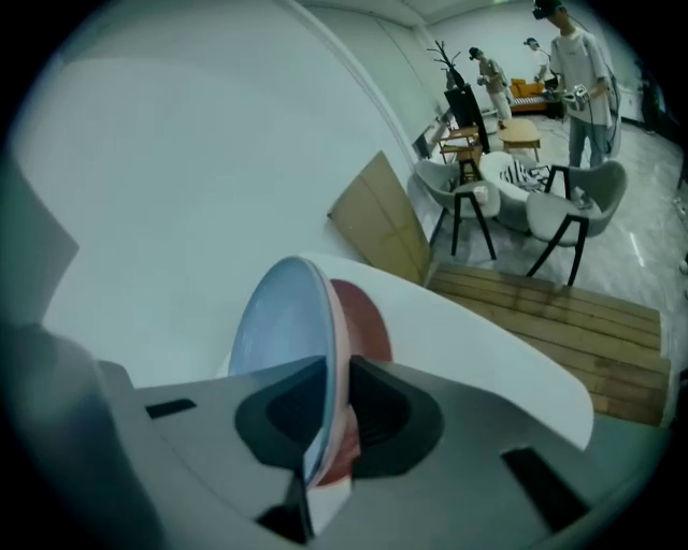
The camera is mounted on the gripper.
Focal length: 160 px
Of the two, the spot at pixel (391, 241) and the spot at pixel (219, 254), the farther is the spot at pixel (391, 241).
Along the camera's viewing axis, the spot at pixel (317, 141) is 64.5 cm out.
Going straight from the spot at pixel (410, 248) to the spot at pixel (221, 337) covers 123.8 cm.
